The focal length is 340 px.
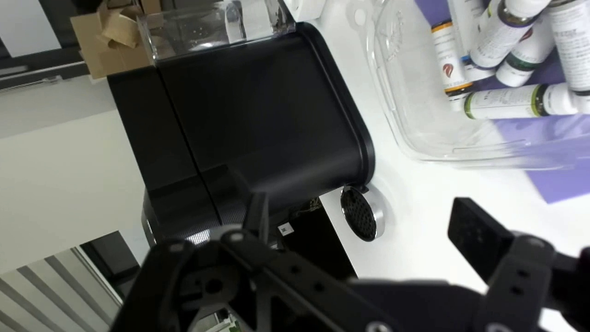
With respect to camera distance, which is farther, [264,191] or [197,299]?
[264,191]

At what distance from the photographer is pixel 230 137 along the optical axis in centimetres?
44.1

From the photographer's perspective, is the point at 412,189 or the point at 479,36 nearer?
the point at 479,36

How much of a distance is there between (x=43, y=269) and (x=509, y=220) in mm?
2770

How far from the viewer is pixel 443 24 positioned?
30.3cm

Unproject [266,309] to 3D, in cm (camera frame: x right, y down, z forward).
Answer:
(-0.9, 4.1, 9.7)

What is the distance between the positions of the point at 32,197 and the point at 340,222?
1599mm

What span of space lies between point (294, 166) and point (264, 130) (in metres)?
0.06

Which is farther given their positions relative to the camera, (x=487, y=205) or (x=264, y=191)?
(x=264, y=191)

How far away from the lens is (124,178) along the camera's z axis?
1716 mm

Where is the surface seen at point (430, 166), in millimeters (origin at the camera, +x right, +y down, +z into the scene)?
(157, -2, 396)

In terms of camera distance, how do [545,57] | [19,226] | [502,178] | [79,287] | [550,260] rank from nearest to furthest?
[550,260] < [545,57] < [502,178] < [19,226] < [79,287]

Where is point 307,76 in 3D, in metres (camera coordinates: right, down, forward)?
(0.016, -0.138, 0.507)

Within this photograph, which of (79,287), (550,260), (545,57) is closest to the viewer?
(550,260)

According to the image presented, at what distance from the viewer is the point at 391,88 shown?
16.04 inches

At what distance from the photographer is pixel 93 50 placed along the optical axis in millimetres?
1274

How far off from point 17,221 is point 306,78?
5.797ft

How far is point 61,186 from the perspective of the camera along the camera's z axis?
160.4cm

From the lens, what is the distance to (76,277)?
96.15 inches

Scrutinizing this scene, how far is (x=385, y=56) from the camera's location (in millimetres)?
398

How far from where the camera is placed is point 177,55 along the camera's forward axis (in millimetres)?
470

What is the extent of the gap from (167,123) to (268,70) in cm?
16.5

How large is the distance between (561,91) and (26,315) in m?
3.08
